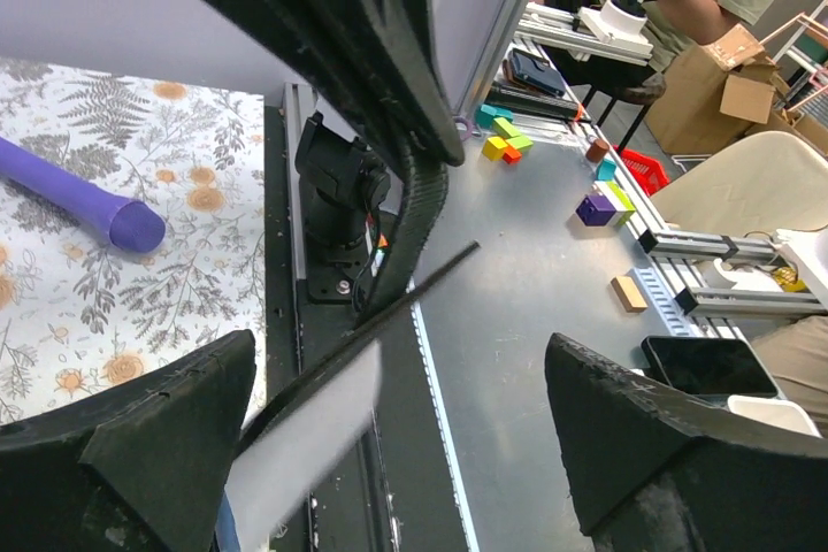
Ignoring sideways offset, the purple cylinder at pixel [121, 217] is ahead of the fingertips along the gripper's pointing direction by 26 cm.
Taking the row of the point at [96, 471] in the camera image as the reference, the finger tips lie above it.
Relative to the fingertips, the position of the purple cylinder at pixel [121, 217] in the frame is higher.
